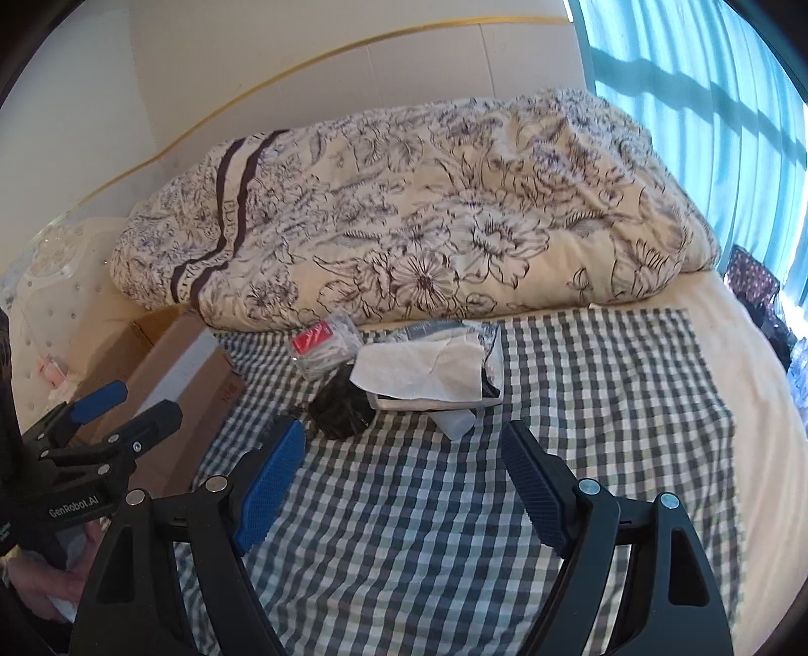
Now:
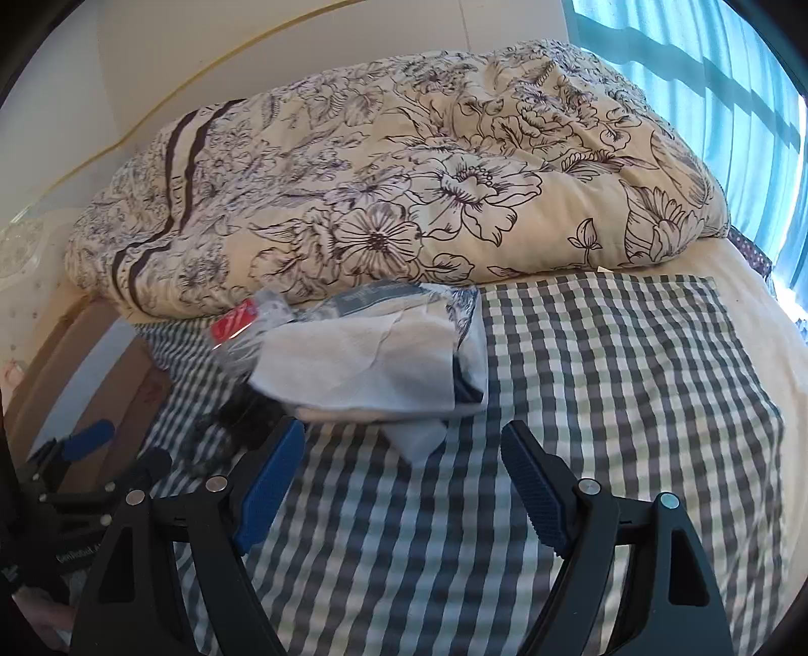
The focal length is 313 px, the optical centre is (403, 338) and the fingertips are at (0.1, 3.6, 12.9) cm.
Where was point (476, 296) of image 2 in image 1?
[497, 328]
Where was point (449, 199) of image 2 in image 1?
[479, 250]
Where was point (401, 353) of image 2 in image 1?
[449, 364]
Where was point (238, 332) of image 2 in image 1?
[316, 346]
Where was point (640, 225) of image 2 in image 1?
[623, 271]
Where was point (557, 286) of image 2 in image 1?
[557, 319]
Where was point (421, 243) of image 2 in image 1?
[458, 285]
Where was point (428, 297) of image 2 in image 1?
[467, 330]
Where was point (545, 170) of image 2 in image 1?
[552, 228]
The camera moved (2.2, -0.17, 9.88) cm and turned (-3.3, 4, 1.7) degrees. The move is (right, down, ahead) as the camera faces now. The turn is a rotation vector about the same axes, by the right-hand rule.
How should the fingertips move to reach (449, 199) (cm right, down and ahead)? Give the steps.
In image 1: (479, 250)
Lens distortion: too large to triangulate
Estimated depth ≈ 27.4 cm
Right of the camera ≈ 4.4 cm
Down from the camera ≈ -13.3 cm
From the fingertips = (right, down, depth) − fingertips = (4.4, -13.3, 27.4) − (0.1, 3.6, 12.9) = (4.3, -16.9, 14.5) cm
Between the fingers? no
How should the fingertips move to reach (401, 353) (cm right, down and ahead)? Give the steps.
In image 1: (449, 364)
Lens distortion: small
With the camera's turn undone = (449, 364) rotated by (3.3, -4, -1.7) degrees = (427, 345)
Disparity in x = 427 − 401 = 26 px
Pixels from centre = 427 − 403 = 24 px
Depth = (focal length × move right − pixels from centre × move ahead) ÷ disparity = (313 × 2.2 − 24 × 9.88) ÷ 26 = (688.6 − 237.12) ÷ 26 = 451.48 ÷ 26 = 17.4 cm
Right of the camera = (x − centre x) × depth ÷ focal length = (401 − 403) × 17.4 ÷ 313 = -0.1 cm
Down from the camera = (y − centre y) × depth ÷ focal length = (353 − 338) × 17.4 ÷ 313 = 0.8 cm
From the fingertips = (right, down, depth) − fingertips = (-0.1, 0.8, 17.4) − (0.1, 3.6, 12.9) = (-0.2, -2.8, 4.5) cm
Between the fingers? no
